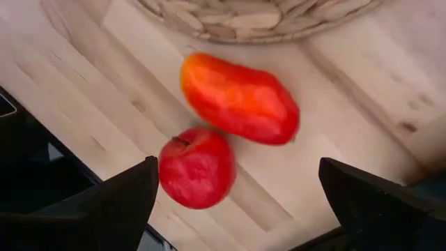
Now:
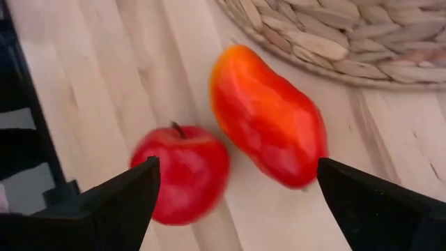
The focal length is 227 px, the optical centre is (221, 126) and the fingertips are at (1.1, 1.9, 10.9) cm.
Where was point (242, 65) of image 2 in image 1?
[202, 70]
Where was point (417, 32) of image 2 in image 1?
out of view
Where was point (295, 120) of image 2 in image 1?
[260, 97]
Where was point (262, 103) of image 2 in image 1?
[229, 95]
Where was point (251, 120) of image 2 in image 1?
[228, 110]
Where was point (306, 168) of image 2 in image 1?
[283, 126]
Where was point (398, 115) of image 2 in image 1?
[346, 45]
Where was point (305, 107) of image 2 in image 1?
[264, 83]
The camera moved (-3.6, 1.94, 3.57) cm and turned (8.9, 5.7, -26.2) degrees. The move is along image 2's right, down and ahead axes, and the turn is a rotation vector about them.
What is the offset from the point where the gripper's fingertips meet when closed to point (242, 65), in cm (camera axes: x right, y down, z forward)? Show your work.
Same point in image 1: (202, 70)
Lens distortion: small
Corrected for the turn = (202, 70) rotated by (-8.9, -5.7, 26.2) degrees = (199, 97)
Shift in x = 199 - 242 = -43 px
Pixels from centre = 199 - 221 = -22 px
Depth = (focal length * move right - pixels from centre * move ahead) / shift = (227 * (-3.6) - (-22) * 3.57) / (-43) = (-817.2 - (-78.54)) / (-43) = -738.66 / (-43) = 17.2 cm
Right of the camera = (x - centre x) * depth / focal length = (242 - 221) * 17.2 / 227 = 1.6 cm
Down from the camera = (y - centre y) * depth / focal length = (65 - 126) * 17.2 / 227 = -4.6 cm
Offset = (right, down, depth) - fingertips = (1.6, -4.6, 17.2) - (1.1, 1.9, 10.9) = (0.5, -6.5, 6.3) cm
If I closed now, would that point be between the fingertips? no
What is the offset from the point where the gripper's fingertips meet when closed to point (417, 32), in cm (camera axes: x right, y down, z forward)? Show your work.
Same point in image 1: out of view, so can't triangulate
Depth by eye ≈ 15.6 cm
Right of the camera ≈ 13.7 cm
Down from the camera ≈ -6.6 cm
Offset = (right, down, depth) - fingertips = (13.7, -6.6, 15.6) - (1.1, 1.9, 10.9) = (12.6, -8.5, 4.7) cm
If I closed now, would that point be between the fingertips? no
